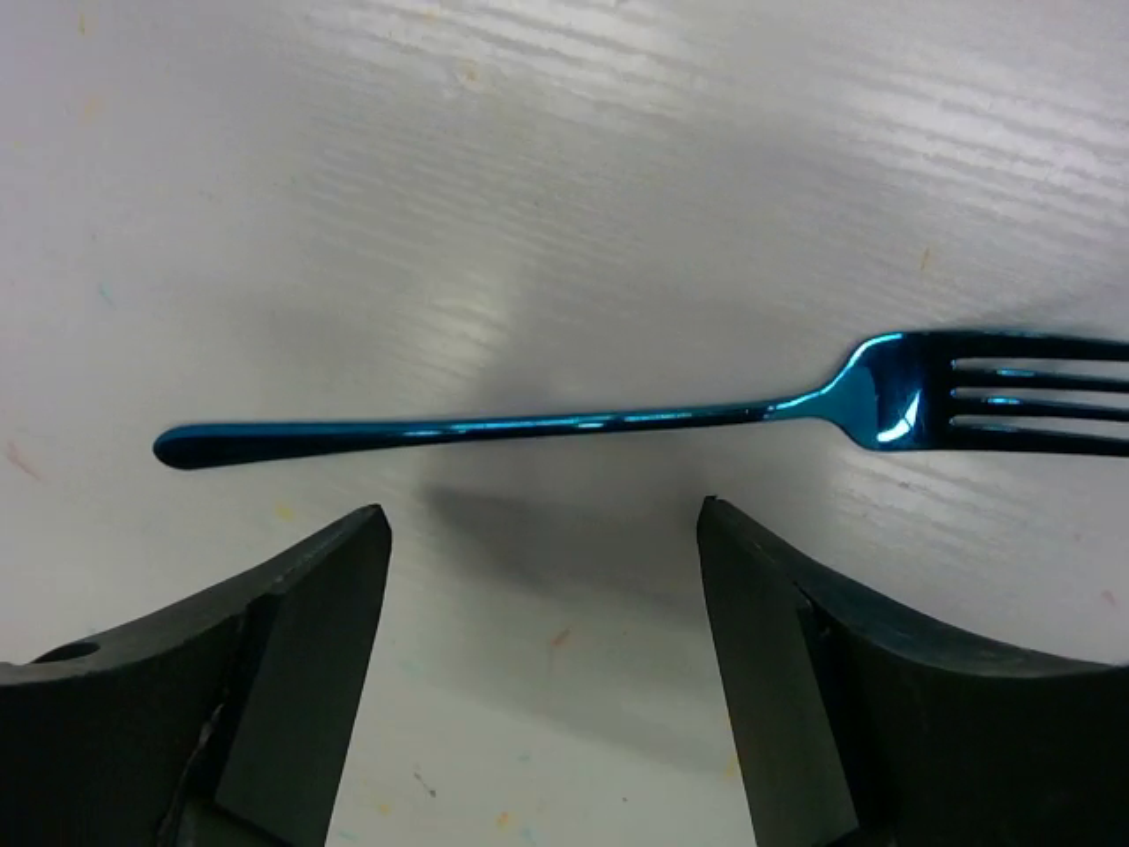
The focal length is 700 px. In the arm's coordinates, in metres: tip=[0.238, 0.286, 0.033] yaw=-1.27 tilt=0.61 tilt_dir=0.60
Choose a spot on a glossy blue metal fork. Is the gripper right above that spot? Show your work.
Glossy blue metal fork: pixel (911, 389)
Spot straight below the gripper: (550, 506)
Offset right in the image ≈ 0.071 m
Offset up in the image ≈ 0.030 m
Image right, in the arm's axes = (cos(yaw), sin(yaw)) = (cos(-1.27), sin(-1.27)) = (0.296, -0.955)
Image up, in the arm's axes = (-sin(yaw), cos(yaw)) = (0.955, 0.296)
Move = offset right × image right + offset up × image up = 0.071 × (0.296, -0.955) + 0.030 × (0.955, 0.296) = (0.050, -0.059) m
Goal = tip + move = (0.238, 0.286) + (0.050, -0.059) = (0.288, 0.227) m
Length of the move = √(0.050² + (-0.059)²) = 0.077 m
Lined up (within 0.02 m)? 0.077 ≥ 0.02, so no
